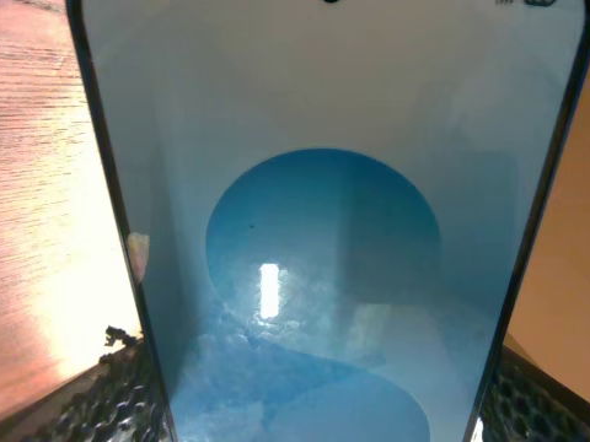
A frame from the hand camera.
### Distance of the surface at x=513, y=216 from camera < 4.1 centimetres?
no

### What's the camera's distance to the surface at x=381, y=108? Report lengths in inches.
The distance between the lens and the surface at x=381, y=108 is 2.7 inches.

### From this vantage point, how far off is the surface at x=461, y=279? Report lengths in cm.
From the lens, the surface at x=461, y=279 is about 8.1 centimetres away.

